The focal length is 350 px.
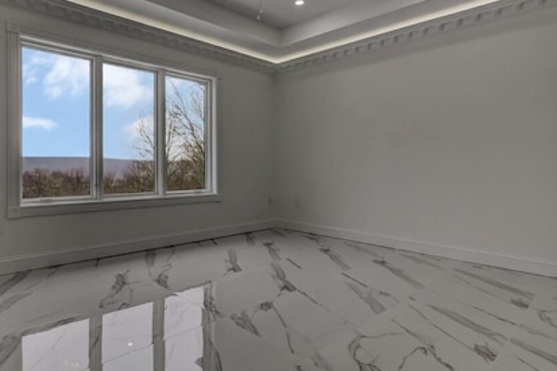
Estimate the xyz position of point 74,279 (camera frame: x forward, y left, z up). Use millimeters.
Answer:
(2844, 1800, -829)

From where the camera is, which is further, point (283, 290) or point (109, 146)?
point (109, 146)

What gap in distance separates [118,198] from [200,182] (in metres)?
1.25

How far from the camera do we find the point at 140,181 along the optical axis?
159 inches

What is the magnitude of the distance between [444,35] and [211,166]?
10.3 ft

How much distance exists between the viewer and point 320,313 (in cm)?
248

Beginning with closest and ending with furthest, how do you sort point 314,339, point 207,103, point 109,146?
1. point 314,339
2. point 109,146
3. point 207,103

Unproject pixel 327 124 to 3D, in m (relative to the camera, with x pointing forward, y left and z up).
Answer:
(5.02, -0.63, 0.87)

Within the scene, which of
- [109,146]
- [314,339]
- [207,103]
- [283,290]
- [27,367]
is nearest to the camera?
[27,367]

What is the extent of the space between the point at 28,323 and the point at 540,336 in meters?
3.09

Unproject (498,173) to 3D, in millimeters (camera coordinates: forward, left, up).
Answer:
(3847, -2119, 139)

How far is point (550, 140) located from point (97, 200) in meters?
4.45

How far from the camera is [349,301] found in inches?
107

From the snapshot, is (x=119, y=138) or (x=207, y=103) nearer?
(x=119, y=138)

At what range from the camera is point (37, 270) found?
3.01 metres

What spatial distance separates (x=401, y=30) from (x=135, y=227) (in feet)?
12.5

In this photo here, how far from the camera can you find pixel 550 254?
143 inches

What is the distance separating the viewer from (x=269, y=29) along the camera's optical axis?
4693 millimetres

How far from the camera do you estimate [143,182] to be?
4071mm

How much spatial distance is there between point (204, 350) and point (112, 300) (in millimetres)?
1015

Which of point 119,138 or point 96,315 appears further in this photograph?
point 119,138

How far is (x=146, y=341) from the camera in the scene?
6.33 ft

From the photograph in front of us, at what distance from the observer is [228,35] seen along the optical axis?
14.2ft
